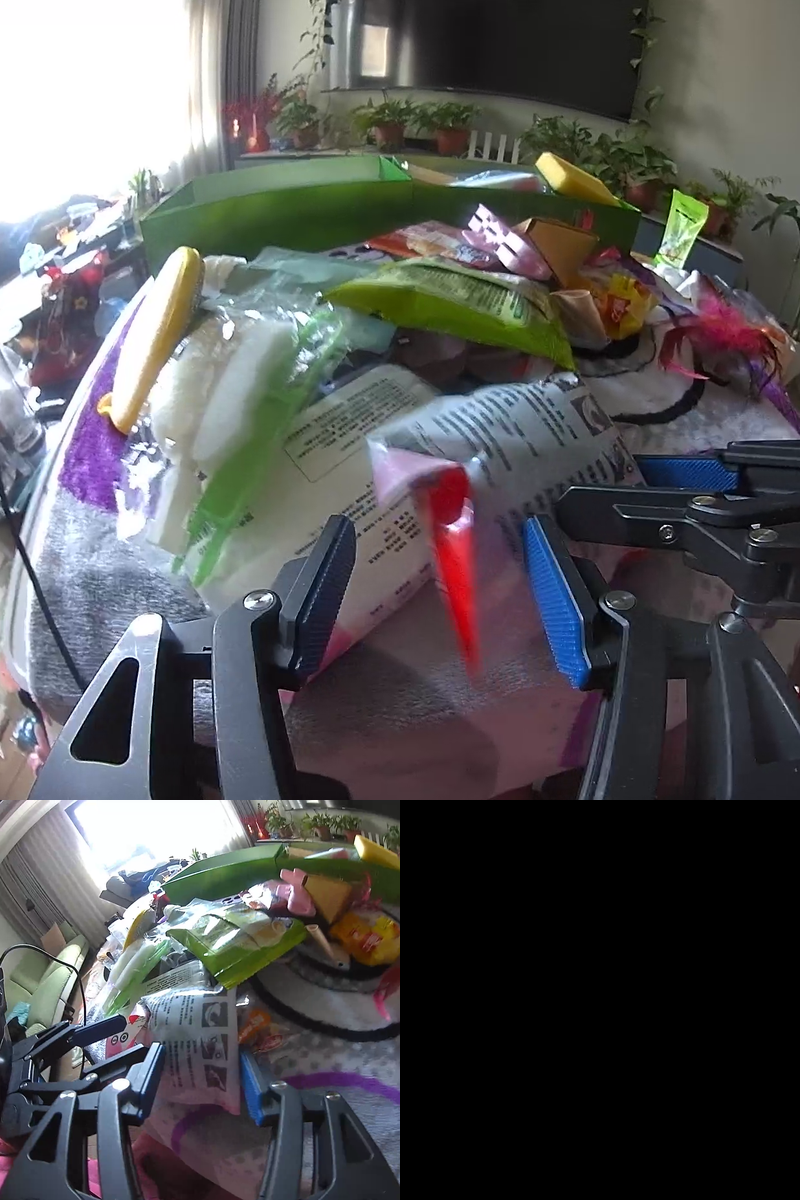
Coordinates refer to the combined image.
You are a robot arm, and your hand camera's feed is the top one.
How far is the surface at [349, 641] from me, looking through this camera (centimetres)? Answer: It's about 12.0 centimetres away.
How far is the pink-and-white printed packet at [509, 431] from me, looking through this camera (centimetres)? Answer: It's about 11.8 centimetres away.
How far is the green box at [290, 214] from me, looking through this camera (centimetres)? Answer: It's about 33.1 centimetres away.
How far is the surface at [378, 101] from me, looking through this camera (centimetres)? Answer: It's about 166.4 centimetres away.
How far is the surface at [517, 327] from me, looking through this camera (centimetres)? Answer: It's about 15.2 centimetres away.
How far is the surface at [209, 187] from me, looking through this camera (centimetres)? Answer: It's about 44.5 centimetres away.
